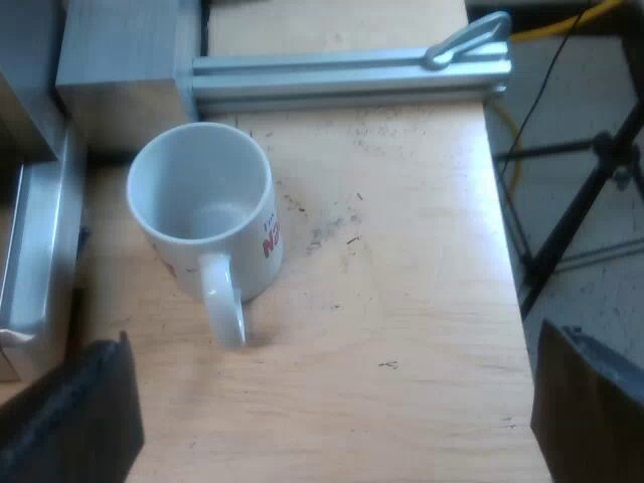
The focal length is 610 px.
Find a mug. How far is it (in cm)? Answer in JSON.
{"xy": [201, 201], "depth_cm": 41.7}
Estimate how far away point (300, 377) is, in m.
0.40
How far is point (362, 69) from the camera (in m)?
0.48
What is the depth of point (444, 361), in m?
0.40
